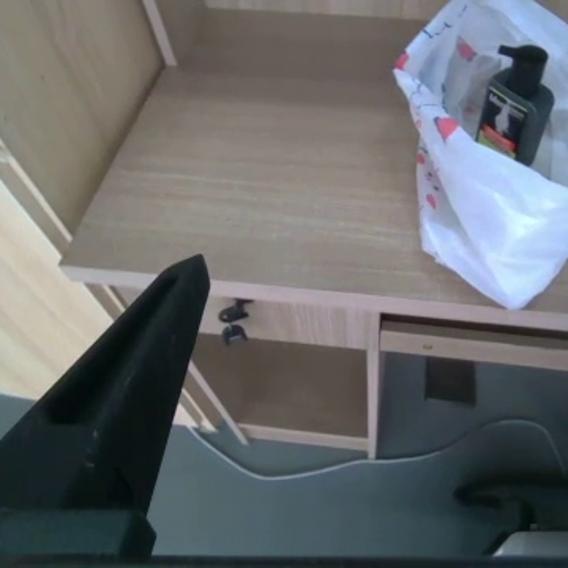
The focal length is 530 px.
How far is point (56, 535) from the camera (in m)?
0.06
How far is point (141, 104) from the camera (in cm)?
66.4
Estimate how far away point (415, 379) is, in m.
1.21
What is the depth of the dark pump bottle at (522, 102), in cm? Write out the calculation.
Real size ≈ 6.2 cm
Endpoints: (488, 93), (549, 110)
Apparent size = √((549 - 488)² + (110 - 93)²) = 63 px
Distance from the camera = focal length × real size / apparent size = 530 × 6.2 / 63 = 52.2 cm
